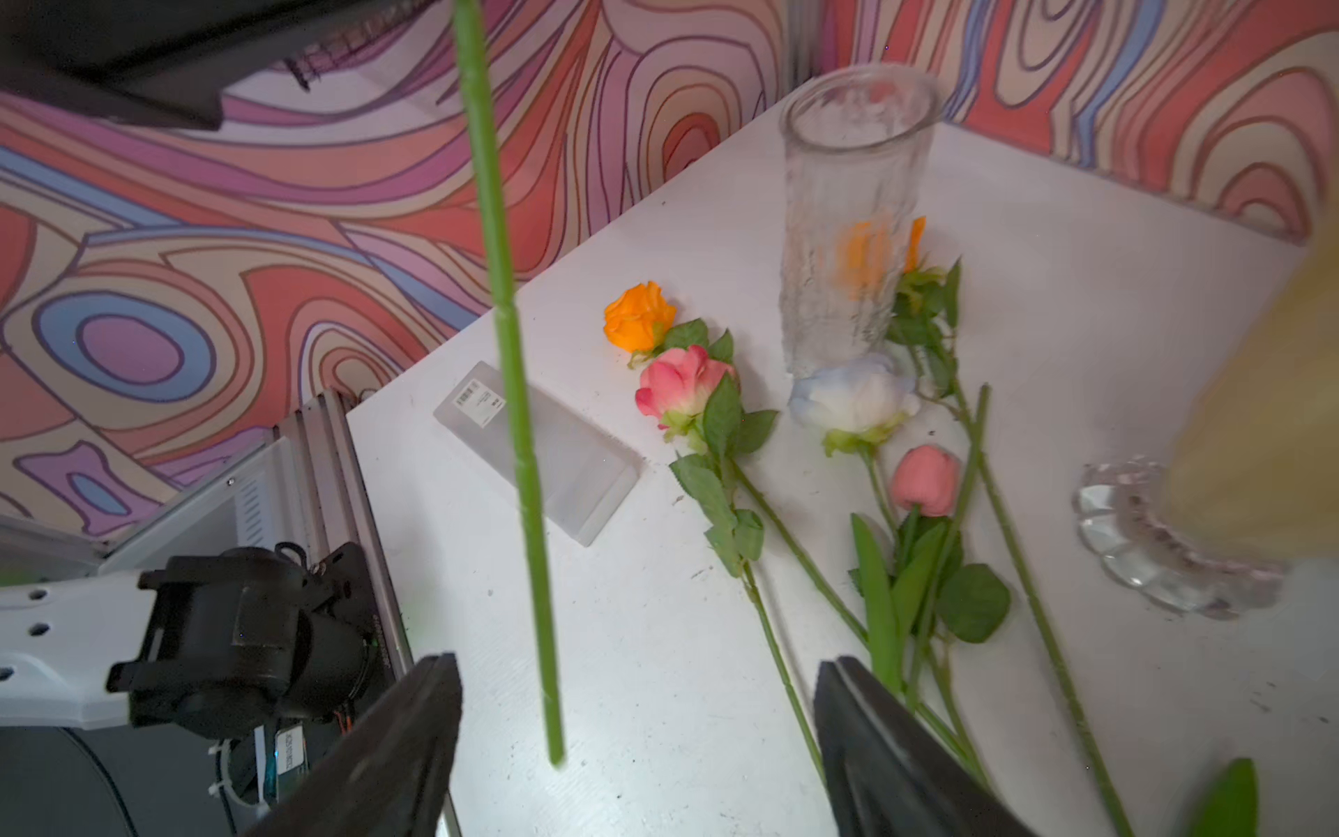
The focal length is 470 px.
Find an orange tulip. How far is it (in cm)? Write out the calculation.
Position in the image: (639, 318)
Edge pixels: (613, 342), (664, 300)
Span in pixels = sqrt((664 - 613)^2 + (342 - 300)^2) = 66 px
Real span ≈ 6.0 cm
Distance from the camera = focal length * real span / span in pixels = 470 * 6.0 / 66 = 42.7 cm
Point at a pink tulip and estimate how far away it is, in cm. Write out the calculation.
Position in the image: (923, 483)
Edge pixels: (918, 504), (941, 448)
Span in pixels = sqrt((941 - 918)^2 + (504 - 448)^2) = 61 px
Real span ≈ 3.9 cm
Distance from the camera = focal length * real span / span in pixels = 470 * 3.9 / 61 = 30.0 cm
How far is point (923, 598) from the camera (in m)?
0.292
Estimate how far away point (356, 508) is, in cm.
45.6
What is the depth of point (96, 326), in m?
0.415
